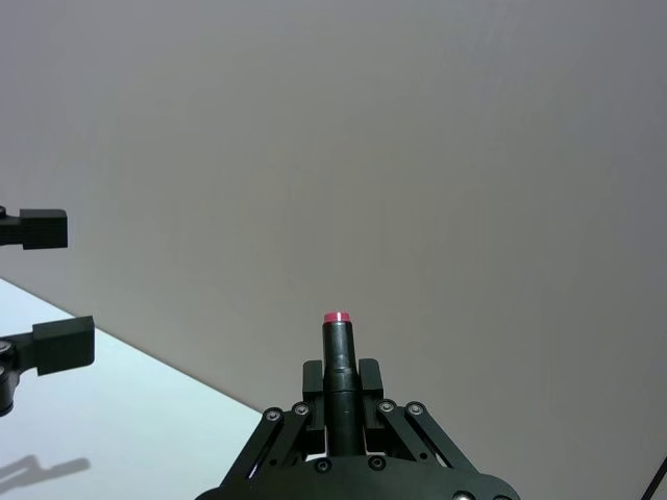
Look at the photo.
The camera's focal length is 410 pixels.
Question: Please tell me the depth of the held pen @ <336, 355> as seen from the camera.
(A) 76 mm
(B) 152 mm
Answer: (B) 152 mm

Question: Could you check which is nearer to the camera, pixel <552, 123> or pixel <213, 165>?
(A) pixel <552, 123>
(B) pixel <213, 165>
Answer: (A) pixel <552, 123>

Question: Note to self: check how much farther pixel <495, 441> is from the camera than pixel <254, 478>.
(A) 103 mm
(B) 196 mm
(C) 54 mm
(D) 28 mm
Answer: (B) 196 mm

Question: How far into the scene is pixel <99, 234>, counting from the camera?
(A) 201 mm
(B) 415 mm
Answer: (B) 415 mm

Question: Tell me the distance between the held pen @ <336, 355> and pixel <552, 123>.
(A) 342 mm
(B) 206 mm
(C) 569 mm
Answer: (B) 206 mm

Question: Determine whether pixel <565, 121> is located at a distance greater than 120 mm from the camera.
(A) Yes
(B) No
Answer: (A) Yes

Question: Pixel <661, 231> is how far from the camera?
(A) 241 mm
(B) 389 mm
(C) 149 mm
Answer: (A) 241 mm

